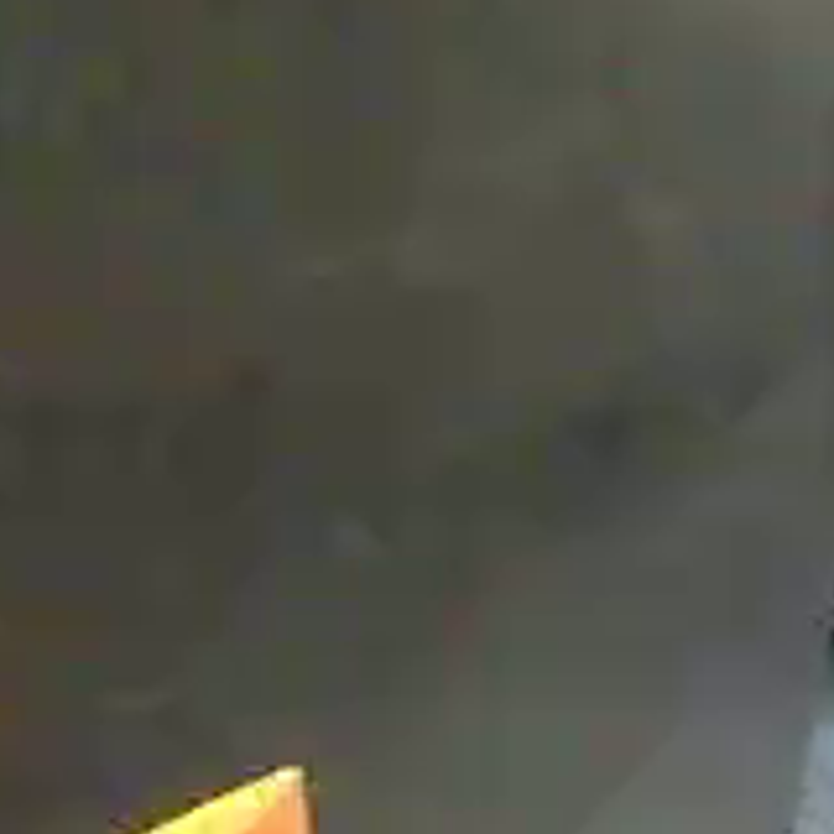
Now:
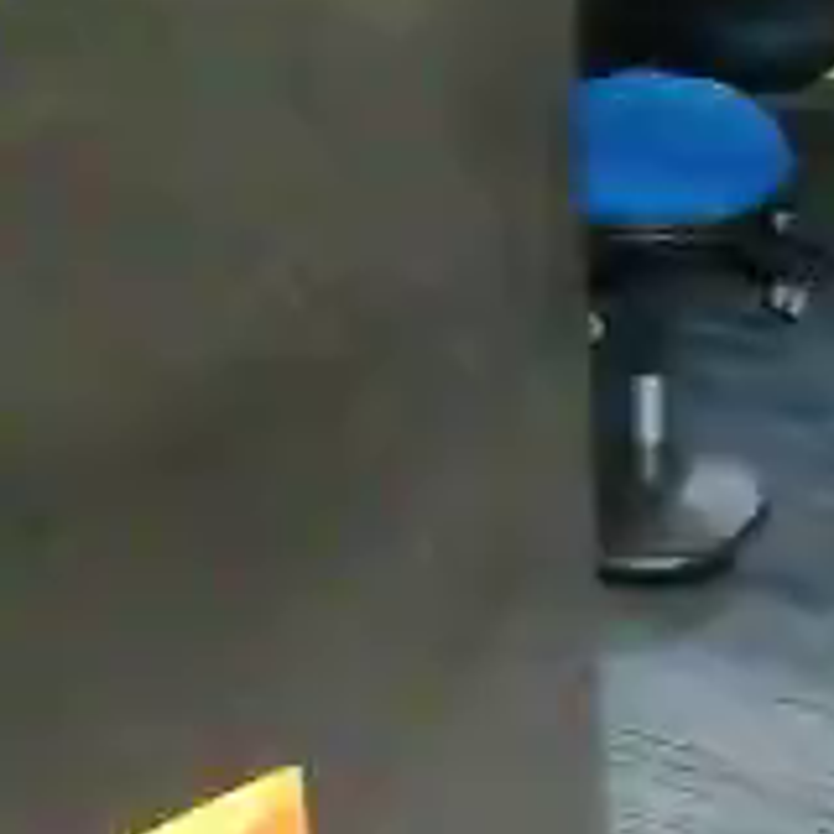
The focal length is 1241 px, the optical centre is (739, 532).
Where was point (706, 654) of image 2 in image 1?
out of view
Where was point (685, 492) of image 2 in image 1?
out of view
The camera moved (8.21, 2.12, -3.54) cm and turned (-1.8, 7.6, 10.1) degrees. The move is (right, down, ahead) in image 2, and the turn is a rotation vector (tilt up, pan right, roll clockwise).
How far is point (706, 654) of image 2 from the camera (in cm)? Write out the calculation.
In image 1: out of view, so can't triangulate
Depth ≈ 150.3 cm
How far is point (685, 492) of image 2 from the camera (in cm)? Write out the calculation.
In image 1: out of view, so can't triangulate
Depth ≈ 163.2 cm
